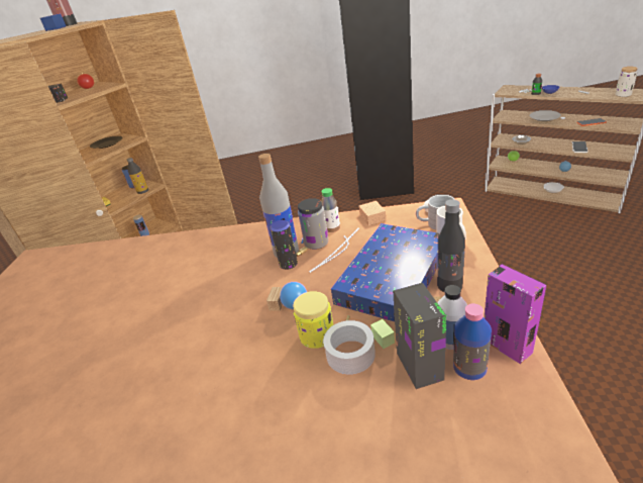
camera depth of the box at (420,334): 744 millimetres
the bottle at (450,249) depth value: 953 millimetres
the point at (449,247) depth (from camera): 951 millimetres
